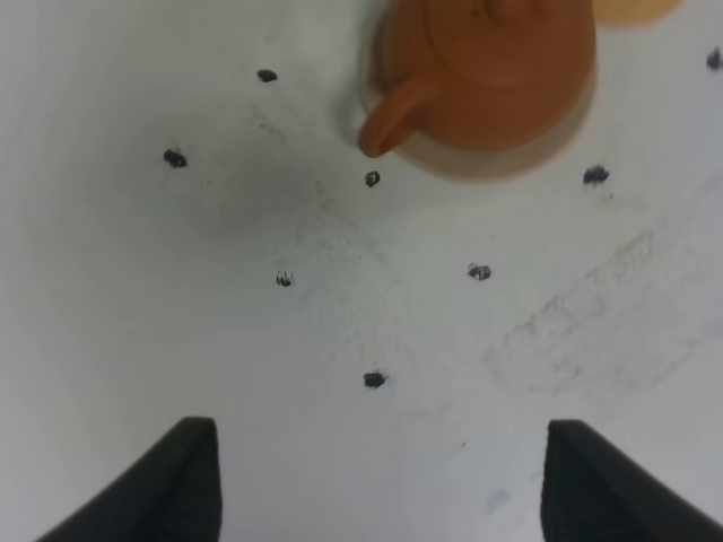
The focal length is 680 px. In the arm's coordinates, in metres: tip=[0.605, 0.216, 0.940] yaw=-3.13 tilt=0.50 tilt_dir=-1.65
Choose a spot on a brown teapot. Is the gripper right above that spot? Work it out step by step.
Brown teapot: pixel (482, 73)
Spot straight below the gripper: (353, 377)
Offset right in the picture ≈ 0.047 m
Offset up in the picture ≈ 0.118 m
Picture right, in the arm's axes = (cos(yaw), sin(yaw)) = (cos(-3.13), sin(-3.13)) = (-1.000, -0.012)
Picture up, in the arm's axes = (-sin(yaw), cos(yaw)) = (0.012, -1.000)
Move = offset right × picture right + offset up × picture up = 0.047 × (-1.000, -0.012) + 0.118 × (0.012, -1.000) = (-0.046, -0.119) m
New position = tip + move = (0.605, 0.216) + (-0.046, -0.119) = (0.559, 0.097) m
Length of the move = √((-0.046)² + (-0.119)²) = 0.128 m
Lined up (within 0.02 m)? 0.128 ≥ 0.02, so no
